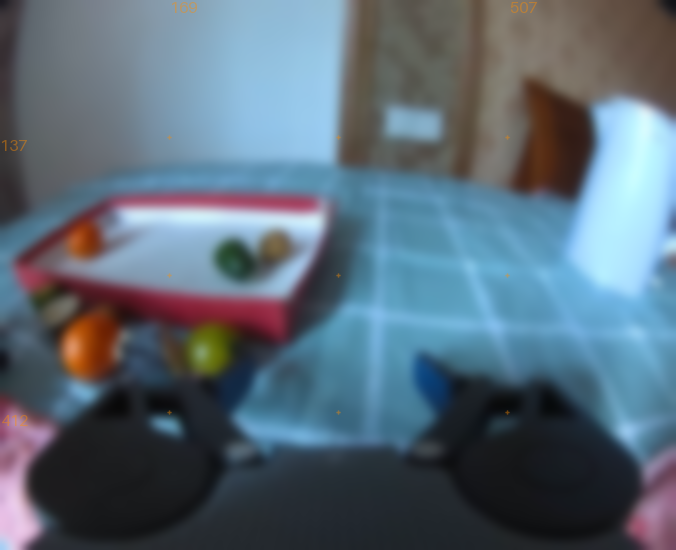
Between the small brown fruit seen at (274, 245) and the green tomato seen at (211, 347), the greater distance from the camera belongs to the small brown fruit.
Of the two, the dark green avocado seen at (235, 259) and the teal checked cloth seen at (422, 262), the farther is the teal checked cloth.
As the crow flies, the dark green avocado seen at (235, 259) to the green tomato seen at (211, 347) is 4 inches.
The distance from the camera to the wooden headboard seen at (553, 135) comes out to 31 inches.
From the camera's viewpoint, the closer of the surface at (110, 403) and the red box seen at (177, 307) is the surface at (110, 403).
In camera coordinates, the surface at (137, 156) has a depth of 32 inches.
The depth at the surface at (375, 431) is 6 inches.
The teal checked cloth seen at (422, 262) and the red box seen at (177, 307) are 9 inches apart.
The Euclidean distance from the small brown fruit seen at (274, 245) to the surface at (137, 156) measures 35 inches.
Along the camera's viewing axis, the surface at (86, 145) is 29 inches out.
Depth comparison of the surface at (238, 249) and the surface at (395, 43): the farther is the surface at (395, 43).
